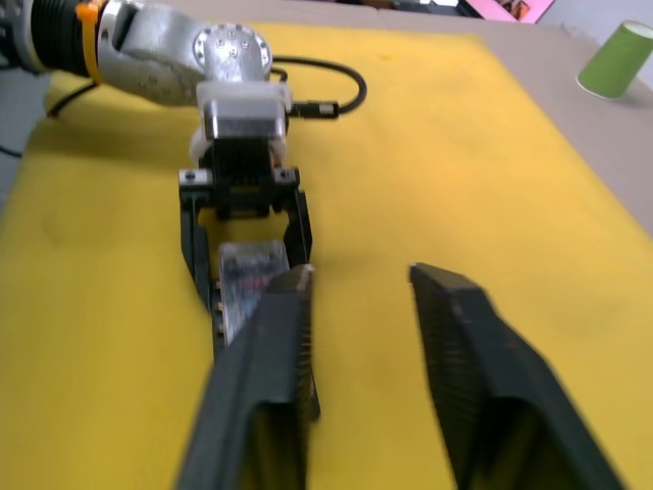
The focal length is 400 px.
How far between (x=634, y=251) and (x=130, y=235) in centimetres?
39.4

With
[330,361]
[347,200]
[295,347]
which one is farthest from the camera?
[347,200]

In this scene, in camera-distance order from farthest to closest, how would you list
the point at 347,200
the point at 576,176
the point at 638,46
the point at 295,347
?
the point at 638,46
the point at 576,176
the point at 347,200
the point at 295,347

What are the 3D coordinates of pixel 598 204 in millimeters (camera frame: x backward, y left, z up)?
(-368, -251, 34)

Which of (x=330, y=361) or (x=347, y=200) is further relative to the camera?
(x=347, y=200)

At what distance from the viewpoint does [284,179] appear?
0.255m

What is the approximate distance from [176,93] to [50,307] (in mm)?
160

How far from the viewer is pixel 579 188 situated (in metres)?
0.379

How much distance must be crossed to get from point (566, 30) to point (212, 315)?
2.528 feet

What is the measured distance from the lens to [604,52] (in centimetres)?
54.5

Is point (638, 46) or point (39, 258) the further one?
point (638, 46)

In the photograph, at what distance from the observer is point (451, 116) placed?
0.413 meters

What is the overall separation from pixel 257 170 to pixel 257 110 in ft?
0.181

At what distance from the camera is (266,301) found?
0.252ft

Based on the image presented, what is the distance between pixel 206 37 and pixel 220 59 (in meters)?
0.022

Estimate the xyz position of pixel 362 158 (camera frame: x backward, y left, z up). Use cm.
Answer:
(-34.3, -3.1, 7.1)

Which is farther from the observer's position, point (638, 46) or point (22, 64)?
point (638, 46)

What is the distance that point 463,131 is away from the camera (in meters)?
0.400

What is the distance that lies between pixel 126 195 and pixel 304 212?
12.9cm

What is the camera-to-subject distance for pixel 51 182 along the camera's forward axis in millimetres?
276

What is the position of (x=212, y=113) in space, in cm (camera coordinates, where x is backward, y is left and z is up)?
(-19.5, 5.5, 6.2)

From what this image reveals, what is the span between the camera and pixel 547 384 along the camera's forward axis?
2.39 inches

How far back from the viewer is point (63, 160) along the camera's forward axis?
289mm
